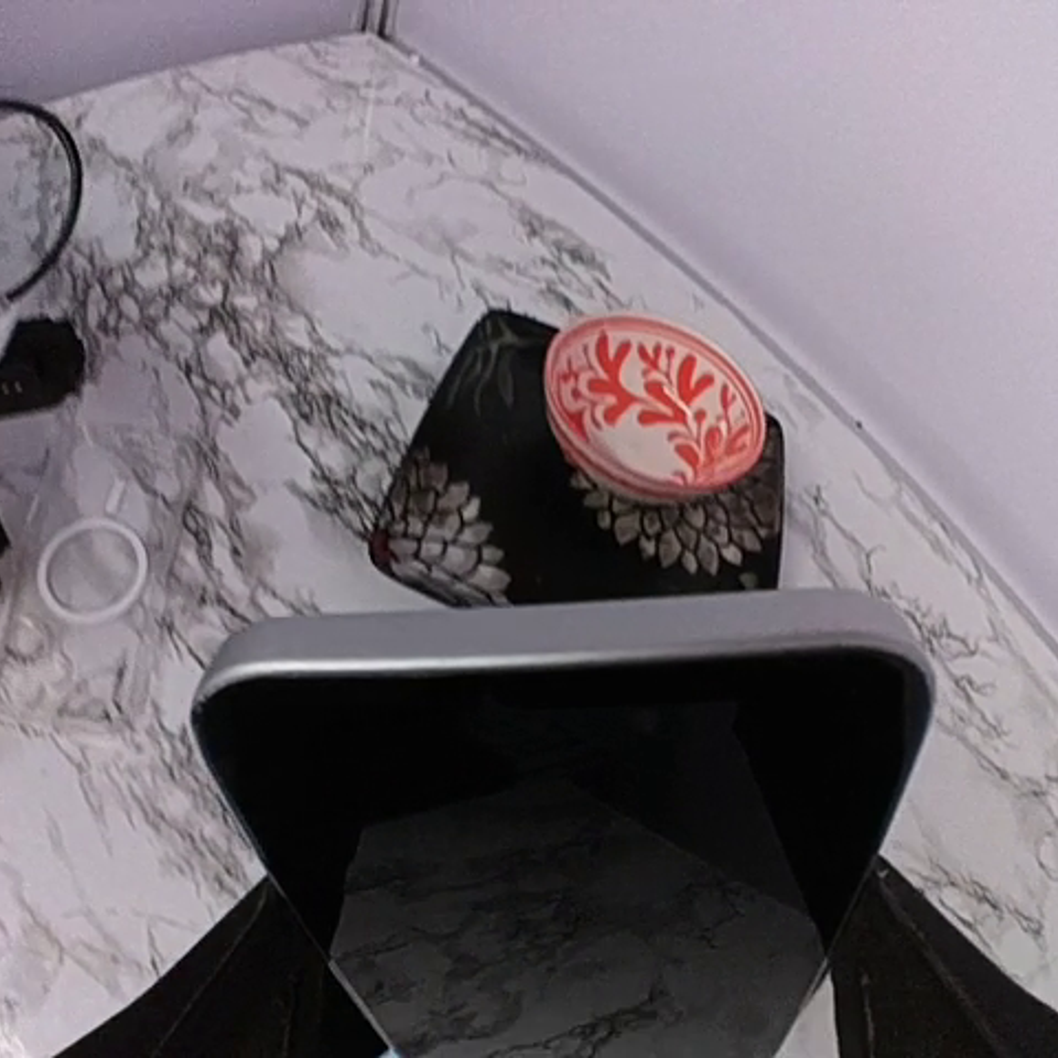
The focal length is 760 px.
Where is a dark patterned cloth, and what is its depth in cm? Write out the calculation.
Position in the image: (486, 523)
Edge pixels: (416, 431), (777, 580)
Size in the image = √((777 - 416)² + (580 - 431)²) = 391 px
Real size ≈ 19.6 cm
Distance from the camera = focal length · real size / size in the image = 760 · 19.6 / 391 = 38.1 cm
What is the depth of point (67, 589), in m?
0.291
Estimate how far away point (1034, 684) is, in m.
0.426
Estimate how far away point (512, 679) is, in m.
0.064
